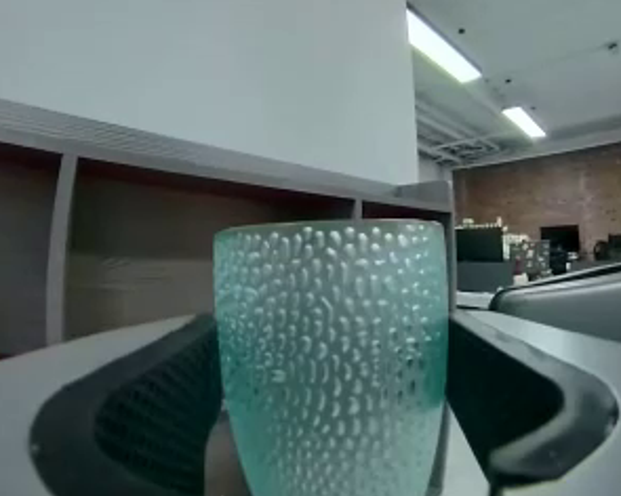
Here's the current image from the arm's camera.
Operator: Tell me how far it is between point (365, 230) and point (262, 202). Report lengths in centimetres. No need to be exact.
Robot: roughly 39 cm
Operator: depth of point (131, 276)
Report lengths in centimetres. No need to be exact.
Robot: roughly 36 cm
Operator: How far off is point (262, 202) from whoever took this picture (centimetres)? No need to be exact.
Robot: roughly 46 cm
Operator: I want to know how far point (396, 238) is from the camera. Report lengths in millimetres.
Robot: roughly 90 mm
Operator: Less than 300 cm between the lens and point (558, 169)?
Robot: no
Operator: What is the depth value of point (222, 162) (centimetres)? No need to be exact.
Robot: roughly 40 cm
